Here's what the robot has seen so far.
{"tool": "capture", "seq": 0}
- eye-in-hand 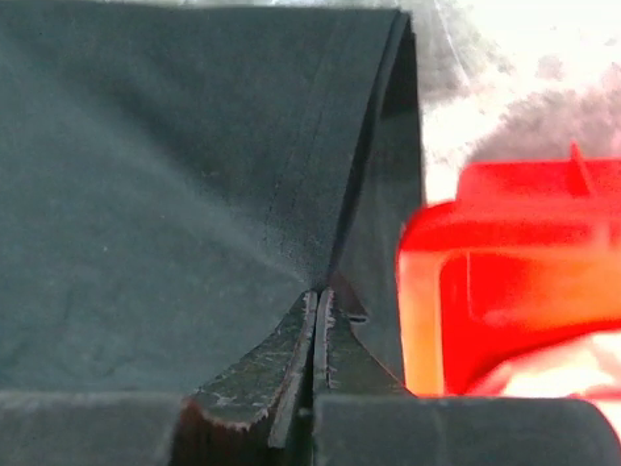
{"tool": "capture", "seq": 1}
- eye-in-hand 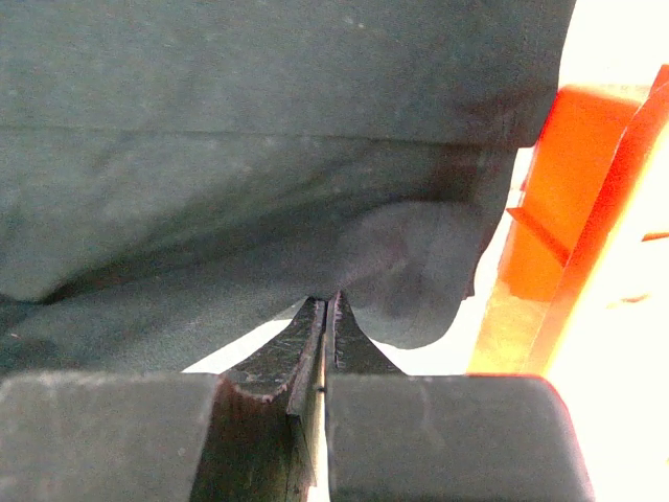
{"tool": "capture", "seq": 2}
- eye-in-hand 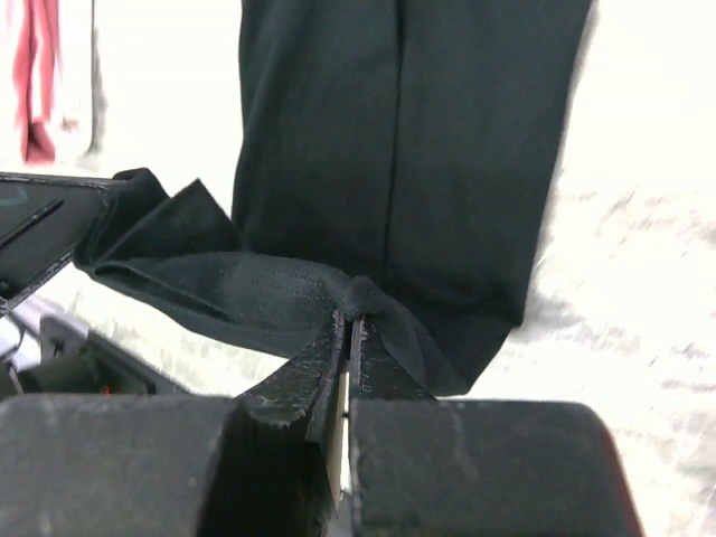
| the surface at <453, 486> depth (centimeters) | 3.0 |
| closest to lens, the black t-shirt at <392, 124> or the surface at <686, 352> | surface at <686, 352> |
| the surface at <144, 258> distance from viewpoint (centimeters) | 20.6 |
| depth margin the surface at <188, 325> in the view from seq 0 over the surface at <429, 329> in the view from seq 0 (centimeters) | 15.2 |
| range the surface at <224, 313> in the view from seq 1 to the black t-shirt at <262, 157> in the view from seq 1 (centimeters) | 7.5 |
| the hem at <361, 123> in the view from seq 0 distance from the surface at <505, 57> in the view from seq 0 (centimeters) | 6.0 |
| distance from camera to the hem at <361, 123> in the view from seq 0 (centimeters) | 20.7 |
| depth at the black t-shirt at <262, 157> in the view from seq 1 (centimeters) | 17.4 |
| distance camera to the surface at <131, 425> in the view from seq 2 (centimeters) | 3.3 |
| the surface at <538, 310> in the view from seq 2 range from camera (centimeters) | 25.1 |
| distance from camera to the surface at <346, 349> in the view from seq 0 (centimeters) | 9.8 |
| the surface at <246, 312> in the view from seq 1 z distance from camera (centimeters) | 19.5 |
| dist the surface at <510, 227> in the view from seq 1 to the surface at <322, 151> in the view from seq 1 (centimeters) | 11.0 |
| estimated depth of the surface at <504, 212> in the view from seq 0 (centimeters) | 14.2 |
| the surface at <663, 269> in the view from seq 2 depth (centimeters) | 21.8 |
